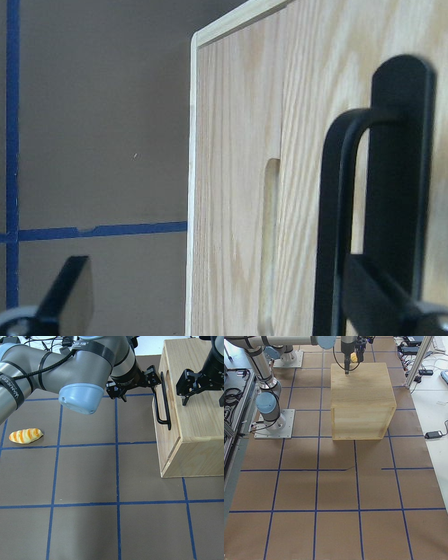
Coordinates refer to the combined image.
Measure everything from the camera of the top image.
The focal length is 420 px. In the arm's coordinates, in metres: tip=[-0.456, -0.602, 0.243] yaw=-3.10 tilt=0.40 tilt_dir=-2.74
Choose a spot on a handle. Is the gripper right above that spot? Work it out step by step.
Handle: at (332, 248)
Spot straight below the gripper: (108, 192)
Gap right in the image ≈ 0.040 m
Gap up in the image ≈ 0.008 m (measured in the arm's xy plane; from this camera angle, the point appears below the landing spot)
Image right, in the arm's axes = (cos(yaw), sin(yaw)) = (cos(-3.10), sin(-3.10)) = (-0.999, -0.042)
Image up, in the arm's axes = (-sin(yaw), cos(yaw)) = (0.042, -0.999)
Move = gap right × image right + gap up × image up = 0.040 × (-0.999, -0.042) + 0.008 × (0.042, -0.999) = (-0.040, -0.010) m
New position = tip + move = (-0.456, -0.602) + (-0.040, -0.010) = (-0.496, -0.612) m
Length of the move = √((-0.040)² + (-0.010)²) = 0.041 m
Lined up (within 0.02 m)? 0.041 ≥ 0.02, so no
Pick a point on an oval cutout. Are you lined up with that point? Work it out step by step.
Oval cutout: at (270, 248)
Spot straight below the gripper: (108, 192)
Gap right in the image ≈ 0.076 m
Gap up in the image ≈ -0.021 m
Image right, in the arm's axes = (cos(yaw), sin(yaw)) = (cos(-3.10), sin(-3.10)) = (-0.999, -0.042)
Image up, in the arm's axes = (-sin(yaw), cos(yaw)) = (0.042, -0.999)
Move = gap right × image right + gap up × image up = 0.076 × (-0.999, -0.042) + (-0.021) × (0.042, -0.999) = (-0.077, 0.018) m
New position = tip + move = (-0.456, -0.602) + (-0.077, 0.018) = (-0.533, -0.584) m
Length of the move = √((-0.077)² + 0.018²) = 0.079 m
Lined up (within 0.02 m)? 0.079 ≥ 0.02, so no
